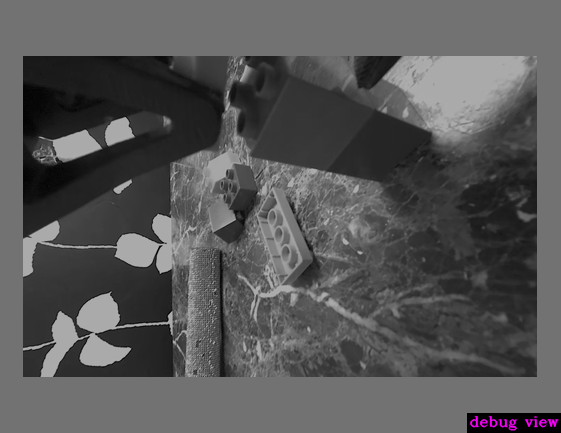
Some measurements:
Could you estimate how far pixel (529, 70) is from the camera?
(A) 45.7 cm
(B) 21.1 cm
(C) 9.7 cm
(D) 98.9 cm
C

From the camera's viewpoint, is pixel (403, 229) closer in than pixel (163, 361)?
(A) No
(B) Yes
B

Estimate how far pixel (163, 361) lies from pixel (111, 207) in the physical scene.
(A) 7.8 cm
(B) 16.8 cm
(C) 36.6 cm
C

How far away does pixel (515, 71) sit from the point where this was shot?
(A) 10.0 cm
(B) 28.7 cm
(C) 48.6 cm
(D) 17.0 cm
A

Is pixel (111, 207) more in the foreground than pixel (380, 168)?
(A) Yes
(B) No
B

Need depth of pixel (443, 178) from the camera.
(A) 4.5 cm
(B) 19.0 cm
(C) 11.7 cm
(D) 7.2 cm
C

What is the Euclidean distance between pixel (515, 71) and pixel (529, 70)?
0.4 cm

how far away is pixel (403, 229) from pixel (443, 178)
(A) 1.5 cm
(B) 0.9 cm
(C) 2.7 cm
C

